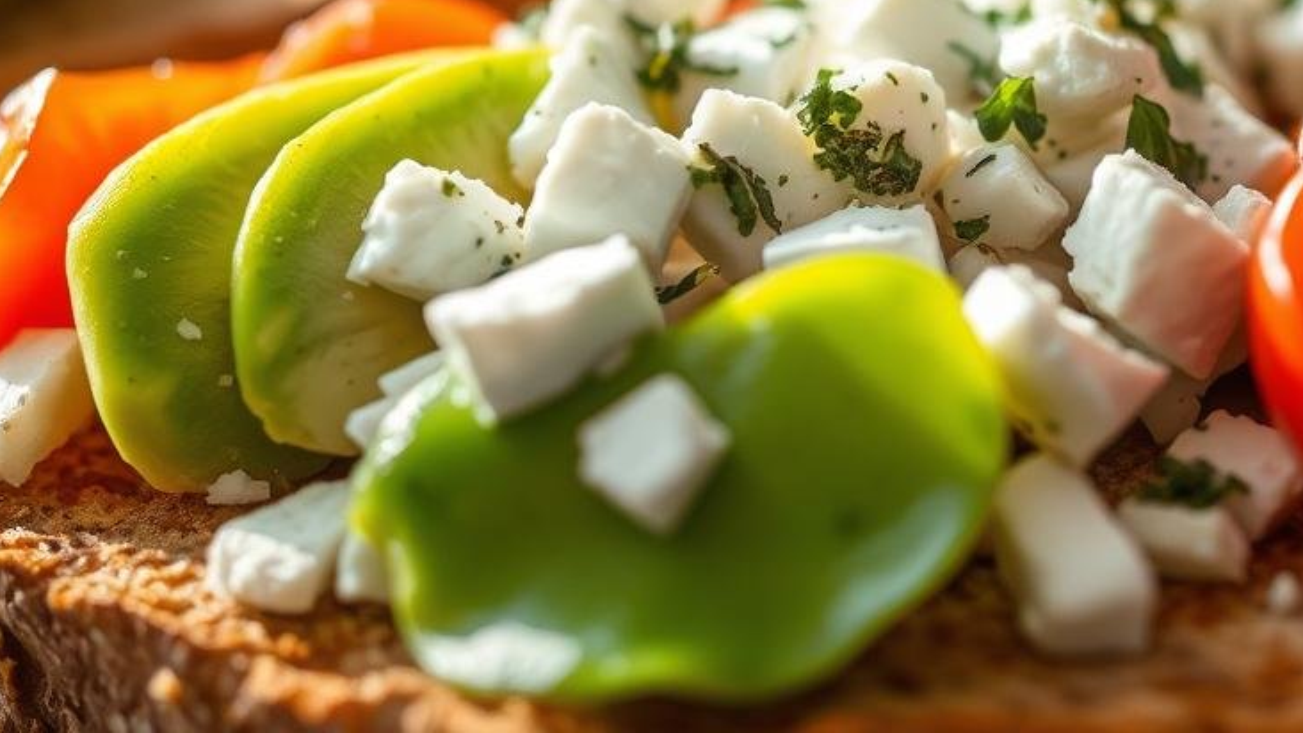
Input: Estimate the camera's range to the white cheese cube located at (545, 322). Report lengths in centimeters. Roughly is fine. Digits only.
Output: 24
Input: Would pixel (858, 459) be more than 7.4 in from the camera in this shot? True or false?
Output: True.
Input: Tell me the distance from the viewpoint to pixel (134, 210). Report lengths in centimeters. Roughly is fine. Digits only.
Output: 26
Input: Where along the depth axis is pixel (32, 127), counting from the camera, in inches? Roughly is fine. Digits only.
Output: 11
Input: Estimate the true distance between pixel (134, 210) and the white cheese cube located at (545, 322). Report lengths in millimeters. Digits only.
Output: 40
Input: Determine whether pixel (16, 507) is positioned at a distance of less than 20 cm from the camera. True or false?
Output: False.
